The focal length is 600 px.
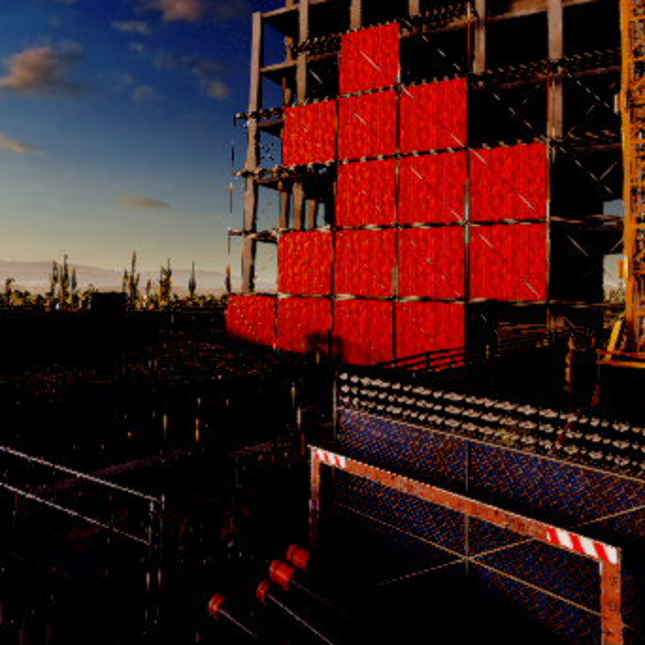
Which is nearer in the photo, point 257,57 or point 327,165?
point 327,165

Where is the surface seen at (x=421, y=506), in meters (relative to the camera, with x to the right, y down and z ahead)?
(1.06, 1.89, 6.76)

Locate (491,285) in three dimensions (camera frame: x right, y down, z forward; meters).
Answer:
(8.59, -2.06, 30.68)

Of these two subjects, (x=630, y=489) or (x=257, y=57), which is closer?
(x=630, y=489)

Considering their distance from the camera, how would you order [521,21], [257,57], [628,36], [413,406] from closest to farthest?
[413,406]
[628,36]
[521,21]
[257,57]

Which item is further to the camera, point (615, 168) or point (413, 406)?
point (615, 168)

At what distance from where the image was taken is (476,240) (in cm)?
3098

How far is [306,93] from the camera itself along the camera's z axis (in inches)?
1521

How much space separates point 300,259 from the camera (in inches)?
1439

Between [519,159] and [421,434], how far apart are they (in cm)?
2638

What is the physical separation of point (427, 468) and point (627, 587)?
6.84 feet

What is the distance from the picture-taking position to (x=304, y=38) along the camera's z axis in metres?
38.3

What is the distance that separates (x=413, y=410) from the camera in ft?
34.1

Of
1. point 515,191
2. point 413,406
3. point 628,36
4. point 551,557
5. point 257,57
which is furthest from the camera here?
point 257,57

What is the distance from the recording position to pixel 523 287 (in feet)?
98.0

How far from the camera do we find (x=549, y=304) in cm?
3142

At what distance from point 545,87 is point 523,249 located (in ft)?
31.7

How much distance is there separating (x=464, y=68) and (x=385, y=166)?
32.6 feet

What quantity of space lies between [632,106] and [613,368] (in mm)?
8071

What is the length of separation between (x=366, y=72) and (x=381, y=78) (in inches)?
43.6

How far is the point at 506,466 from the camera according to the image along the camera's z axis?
19.5 feet

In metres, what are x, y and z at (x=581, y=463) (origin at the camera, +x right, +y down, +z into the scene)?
(2.22, 1.15, 5.39)

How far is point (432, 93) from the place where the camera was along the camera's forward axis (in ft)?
105
